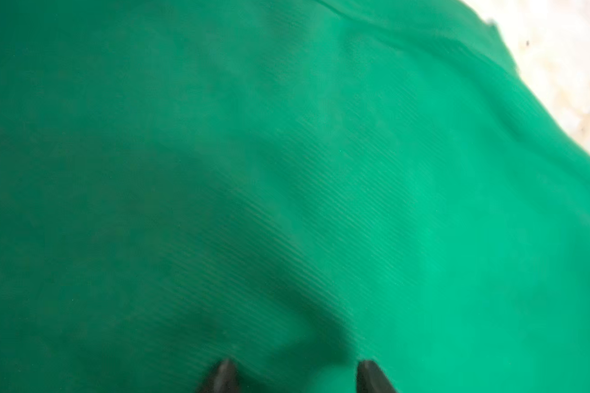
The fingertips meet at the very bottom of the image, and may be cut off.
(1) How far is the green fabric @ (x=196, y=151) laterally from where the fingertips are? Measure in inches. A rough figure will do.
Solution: left: 1 in
